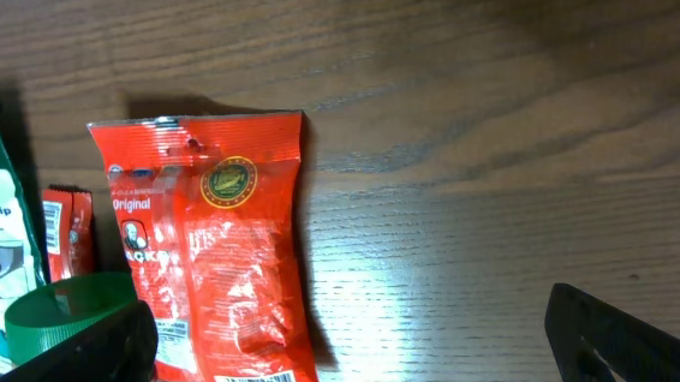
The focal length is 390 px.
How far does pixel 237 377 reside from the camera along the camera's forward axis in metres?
0.21

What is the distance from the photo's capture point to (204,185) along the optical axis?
0.19 metres

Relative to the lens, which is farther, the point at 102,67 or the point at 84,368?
the point at 102,67

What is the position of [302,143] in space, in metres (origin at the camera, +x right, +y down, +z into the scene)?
(-0.020, -0.025, 0.203)

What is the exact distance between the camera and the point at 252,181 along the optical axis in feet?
0.62

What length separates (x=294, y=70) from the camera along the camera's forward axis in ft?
0.64

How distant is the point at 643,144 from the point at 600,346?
0.13 meters

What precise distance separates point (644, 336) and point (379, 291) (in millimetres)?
151

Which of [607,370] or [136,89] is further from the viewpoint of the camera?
[136,89]

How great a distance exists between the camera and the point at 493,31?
0.17 meters

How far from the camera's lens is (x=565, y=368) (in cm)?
8.9

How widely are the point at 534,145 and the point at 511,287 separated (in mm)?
71

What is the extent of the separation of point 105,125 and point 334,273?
145mm

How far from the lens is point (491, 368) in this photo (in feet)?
0.68

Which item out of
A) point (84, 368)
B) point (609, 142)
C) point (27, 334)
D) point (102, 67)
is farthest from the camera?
point (102, 67)

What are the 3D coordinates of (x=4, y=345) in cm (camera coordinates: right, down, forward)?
(-23.1, 10.6, 26.7)

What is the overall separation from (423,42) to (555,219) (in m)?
0.10

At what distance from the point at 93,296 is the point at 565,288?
235 mm

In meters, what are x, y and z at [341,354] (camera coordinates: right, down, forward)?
(0.001, 0.095, 0.226)

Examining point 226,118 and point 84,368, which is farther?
point 226,118

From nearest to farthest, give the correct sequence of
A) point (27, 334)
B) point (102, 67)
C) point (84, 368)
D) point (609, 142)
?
point (84, 368) → point (609, 142) → point (27, 334) → point (102, 67)

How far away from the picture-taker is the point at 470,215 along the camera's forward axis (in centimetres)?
19.2

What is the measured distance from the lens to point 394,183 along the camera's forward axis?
197 mm
